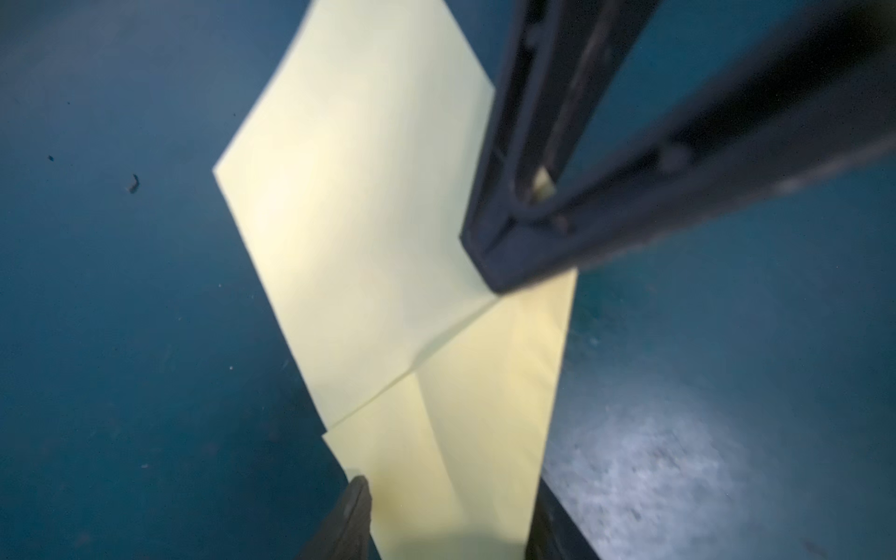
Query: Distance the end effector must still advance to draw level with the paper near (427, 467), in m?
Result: I'd say 0.008 m.
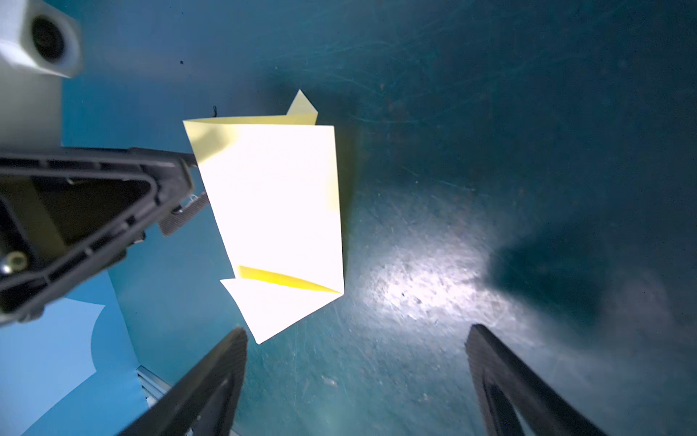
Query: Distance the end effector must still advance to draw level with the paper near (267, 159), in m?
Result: I'd say 0.070 m.
